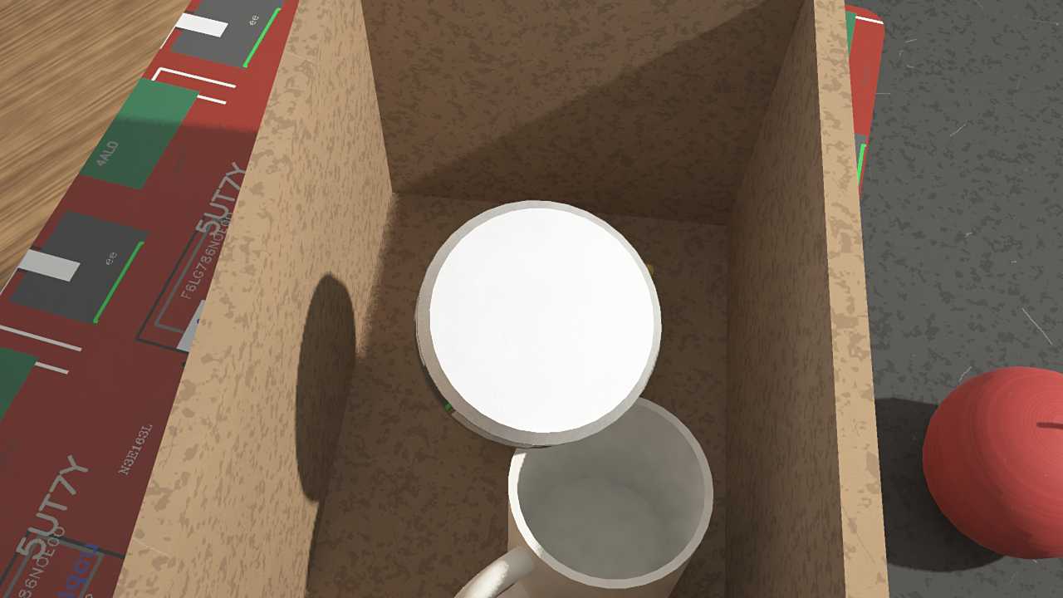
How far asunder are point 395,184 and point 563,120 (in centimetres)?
10.6

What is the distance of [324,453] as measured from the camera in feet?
1.41

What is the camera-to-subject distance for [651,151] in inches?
18.70

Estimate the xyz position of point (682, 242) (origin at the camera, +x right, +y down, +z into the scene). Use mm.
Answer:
(78, -29, 515)

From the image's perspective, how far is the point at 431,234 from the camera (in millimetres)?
514

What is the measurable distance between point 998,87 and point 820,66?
285mm

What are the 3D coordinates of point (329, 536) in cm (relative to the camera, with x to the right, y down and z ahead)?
(-8.8, 10.4, 43.3)

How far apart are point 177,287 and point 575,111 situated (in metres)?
0.22

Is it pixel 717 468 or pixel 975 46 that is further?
pixel 975 46

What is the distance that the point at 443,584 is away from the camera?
16.70 inches

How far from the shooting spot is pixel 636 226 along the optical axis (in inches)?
20.45

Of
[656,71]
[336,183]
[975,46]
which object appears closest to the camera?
[336,183]

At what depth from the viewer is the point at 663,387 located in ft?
1.55

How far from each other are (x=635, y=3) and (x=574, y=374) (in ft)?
0.52

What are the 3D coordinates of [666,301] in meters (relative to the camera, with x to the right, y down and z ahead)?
(0.068, 0.001, 0.497)

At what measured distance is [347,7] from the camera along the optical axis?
1.279 feet

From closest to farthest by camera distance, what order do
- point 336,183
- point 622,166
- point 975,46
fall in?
1. point 336,183
2. point 622,166
3. point 975,46

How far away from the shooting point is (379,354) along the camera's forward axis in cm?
47.8

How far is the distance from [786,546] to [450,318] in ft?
0.44

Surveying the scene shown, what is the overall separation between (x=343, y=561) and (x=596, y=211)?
0.715 ft

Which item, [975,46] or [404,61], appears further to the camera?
[975,46]

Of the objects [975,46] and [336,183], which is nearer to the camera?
[336,183]

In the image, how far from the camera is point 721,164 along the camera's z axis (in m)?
0.48
